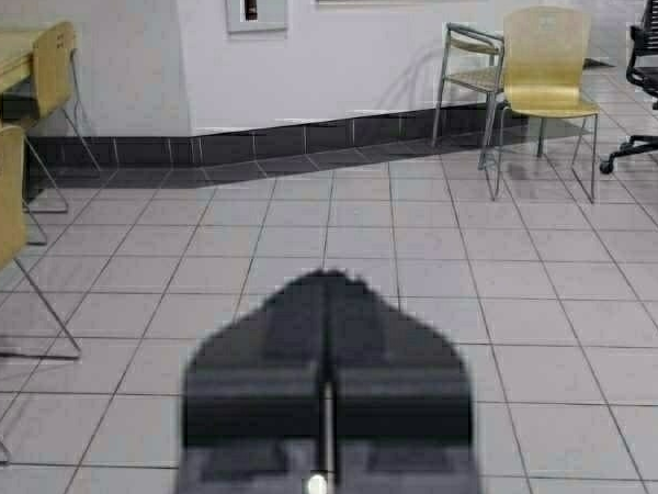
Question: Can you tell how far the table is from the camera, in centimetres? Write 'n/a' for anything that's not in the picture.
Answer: 276 cm

